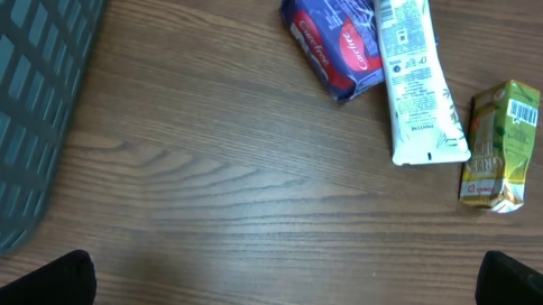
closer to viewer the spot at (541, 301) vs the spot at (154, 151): The spot at (541, 301)
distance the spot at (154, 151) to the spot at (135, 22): 14.3 centimetres
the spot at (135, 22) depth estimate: 38.7 centimetres
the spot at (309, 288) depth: 35.7 centimetres
